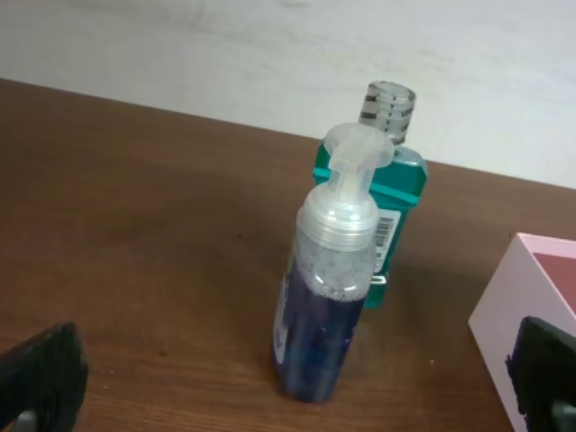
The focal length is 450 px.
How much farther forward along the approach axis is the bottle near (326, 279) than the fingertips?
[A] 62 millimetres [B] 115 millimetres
[B]

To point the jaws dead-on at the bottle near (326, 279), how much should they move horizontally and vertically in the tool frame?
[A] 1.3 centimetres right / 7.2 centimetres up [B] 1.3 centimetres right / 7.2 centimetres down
[B]

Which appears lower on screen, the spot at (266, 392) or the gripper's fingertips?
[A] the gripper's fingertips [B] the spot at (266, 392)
[B]

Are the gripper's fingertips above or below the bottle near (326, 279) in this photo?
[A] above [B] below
[B]

